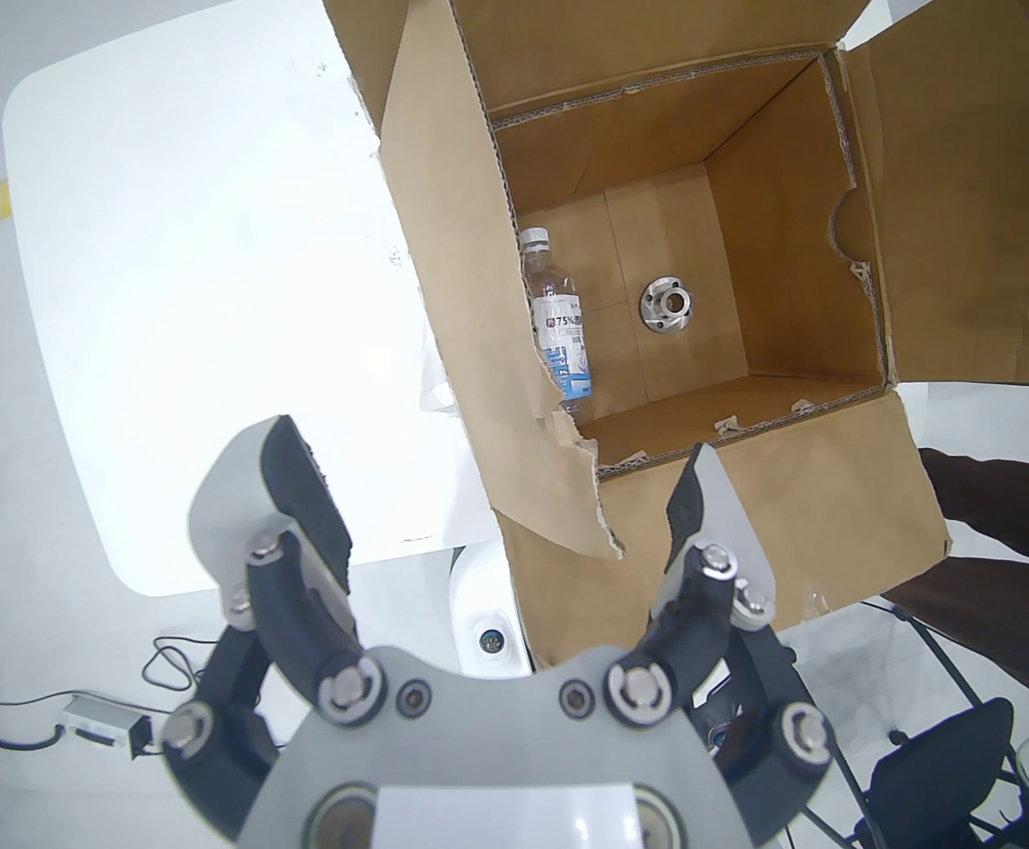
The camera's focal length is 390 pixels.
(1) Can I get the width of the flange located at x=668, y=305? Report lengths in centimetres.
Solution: 5.2cm
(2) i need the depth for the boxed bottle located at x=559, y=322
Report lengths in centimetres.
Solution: 33.3cm
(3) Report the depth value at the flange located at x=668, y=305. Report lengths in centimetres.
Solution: 38.9cm
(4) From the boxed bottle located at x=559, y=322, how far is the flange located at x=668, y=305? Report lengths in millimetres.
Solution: 136mm
